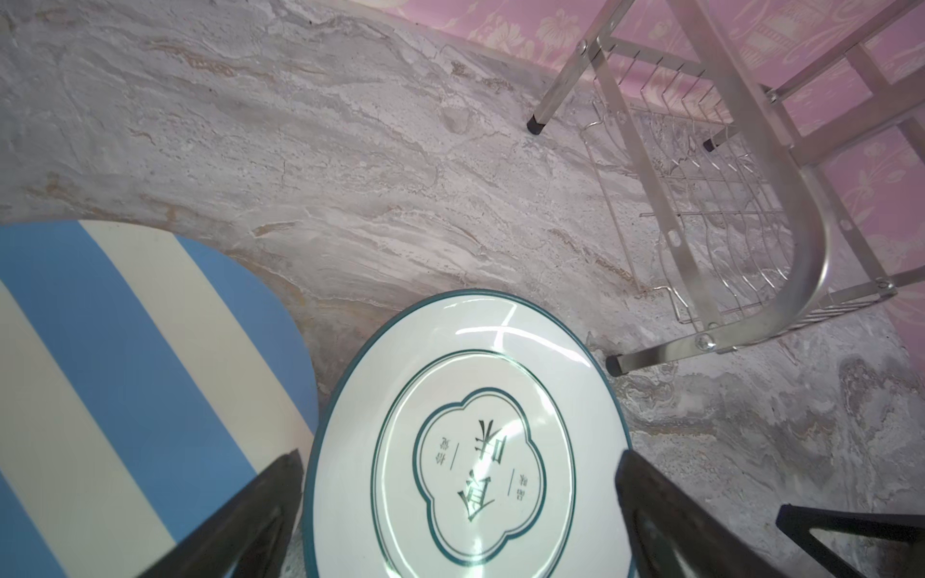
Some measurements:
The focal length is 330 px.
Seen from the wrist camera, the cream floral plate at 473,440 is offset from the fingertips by 11 mm right.
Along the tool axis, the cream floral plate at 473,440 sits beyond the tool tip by 82 mm.
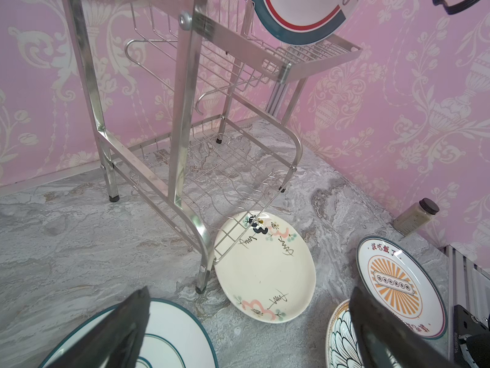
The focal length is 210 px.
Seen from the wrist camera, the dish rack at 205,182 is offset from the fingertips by 99 mm left.
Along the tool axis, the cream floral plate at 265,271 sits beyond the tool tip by 216 mm.
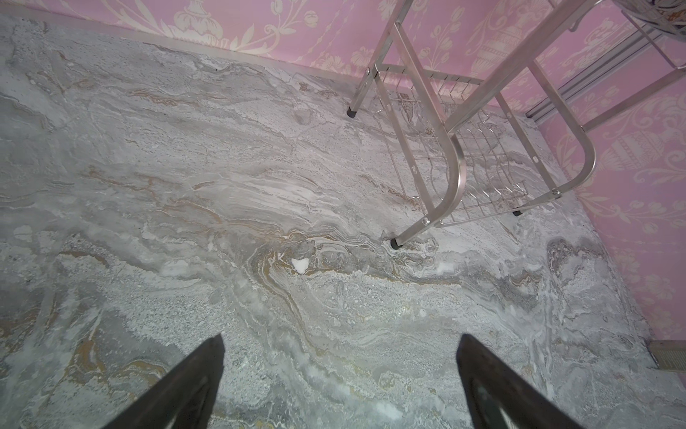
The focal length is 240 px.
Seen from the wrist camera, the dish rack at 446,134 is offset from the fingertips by 112 mm right.
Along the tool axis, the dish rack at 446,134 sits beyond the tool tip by 190 mm.
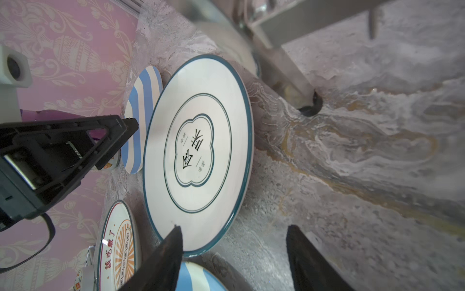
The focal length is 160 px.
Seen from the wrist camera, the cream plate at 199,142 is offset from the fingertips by 39 mm left.
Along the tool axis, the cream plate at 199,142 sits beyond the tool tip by 113 mm.
